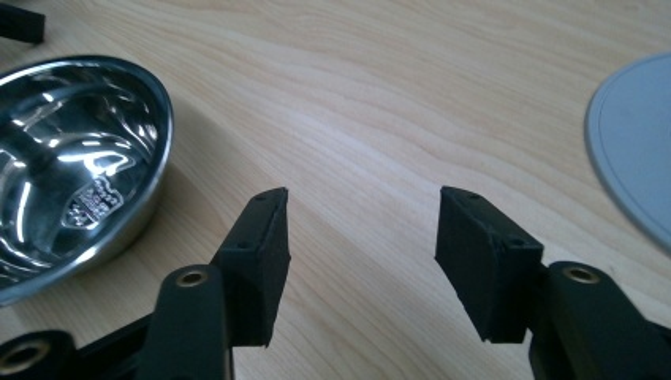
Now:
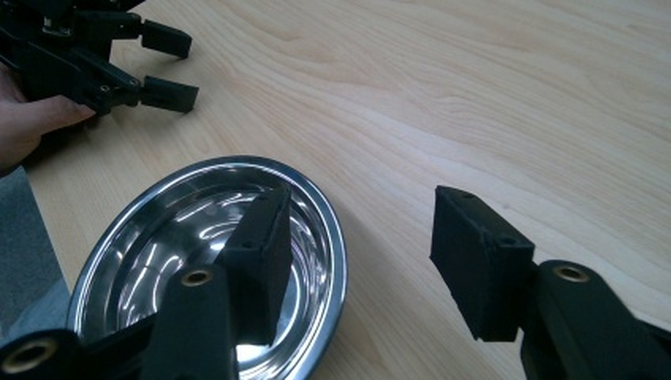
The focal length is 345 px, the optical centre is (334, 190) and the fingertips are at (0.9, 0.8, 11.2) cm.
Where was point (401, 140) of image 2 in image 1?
[258, 53]
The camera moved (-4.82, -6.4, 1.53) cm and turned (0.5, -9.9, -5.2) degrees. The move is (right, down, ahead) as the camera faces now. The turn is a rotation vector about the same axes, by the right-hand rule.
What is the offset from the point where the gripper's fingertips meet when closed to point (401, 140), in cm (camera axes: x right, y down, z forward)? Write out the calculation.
Same point in image 1: (258, 53)
Lens distortion: small
With the camera's turn undone = (258, 53) rotated by (-0.5, 9.9, 5.2) degrees = (331, 56)
Parallax in y = 56 − 140 = -84 px
Pixels from centre = 56 − 190 = -134 px
Depth = (focal length × move down − pixels from centre × move ahead) ÷ parallax = (345 × (-6.4) − (-134) × 1.53) ÷ (-84) = (-2208 − (-205.02)) ÷ (-84) = -2002.98 ÷ (-84) = 23.8 cm
Right of the camera = (x − centre x) × depth ÷ focal length = (401 − 334) × 23.8 ÷ 345 = 4.6 cm
Down from the camera = (y − centre y) × depth ÷ focal length = (140 − 190) × 23.8 ÷ 345 = -3.4 cm
Offset = (right, down, depth) − fingertips = (4.6, -3.4, 23.8) − (0.9, 0.8, 11.2) = (3.7, -4.2, 12.6) cm
If I closed now, would that point be between the fingertips? no
